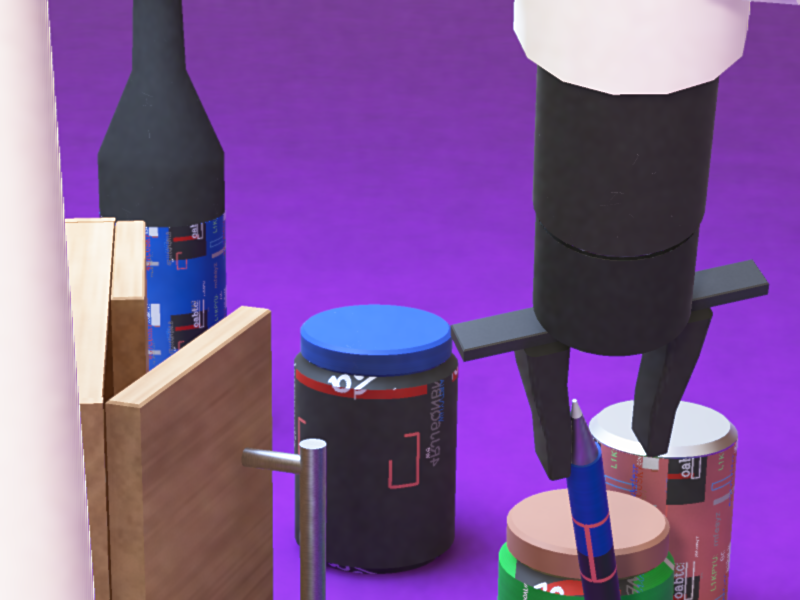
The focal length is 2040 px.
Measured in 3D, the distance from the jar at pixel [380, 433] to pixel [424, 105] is 121.9 centimeters.
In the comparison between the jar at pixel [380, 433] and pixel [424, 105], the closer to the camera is the jar at pixel [380, 433].
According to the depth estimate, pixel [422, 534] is 109.6 centimeters from the camera.
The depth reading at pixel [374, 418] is 106.7 centimeters.
